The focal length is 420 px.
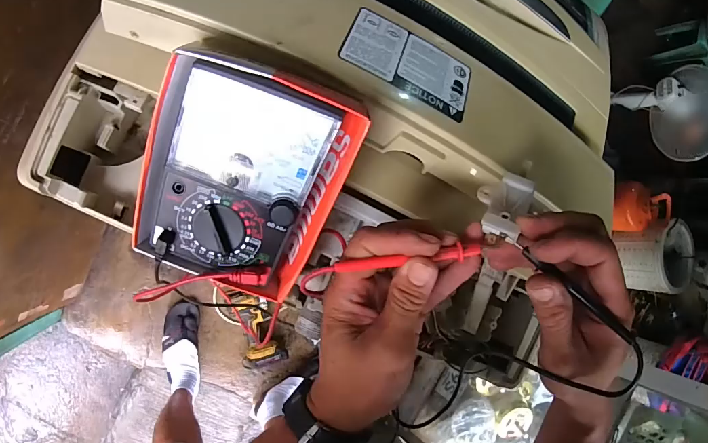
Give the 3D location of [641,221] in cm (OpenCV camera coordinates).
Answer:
(105.2, -3.5, 127.0)

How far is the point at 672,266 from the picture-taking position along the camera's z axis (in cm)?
126.4

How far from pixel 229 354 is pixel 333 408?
3.312 feet

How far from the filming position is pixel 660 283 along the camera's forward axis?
122.2 cm

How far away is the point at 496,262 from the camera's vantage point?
0.837ft

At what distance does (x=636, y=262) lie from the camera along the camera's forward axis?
4.400 ft

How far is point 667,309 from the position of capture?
143.6 centimetres

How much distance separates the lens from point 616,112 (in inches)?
58.67

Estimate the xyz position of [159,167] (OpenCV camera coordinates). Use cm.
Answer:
(-12.9, -3.9, 25.7)

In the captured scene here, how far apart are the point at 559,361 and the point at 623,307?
5.2 cm

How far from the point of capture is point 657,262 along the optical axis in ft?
3.99

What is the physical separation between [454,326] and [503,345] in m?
0.06

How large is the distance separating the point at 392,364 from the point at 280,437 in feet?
0.33

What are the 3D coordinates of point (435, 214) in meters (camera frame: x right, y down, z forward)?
(0.066, -0.006, 0.334)

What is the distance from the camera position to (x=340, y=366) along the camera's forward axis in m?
0.24

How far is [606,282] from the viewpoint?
207mm
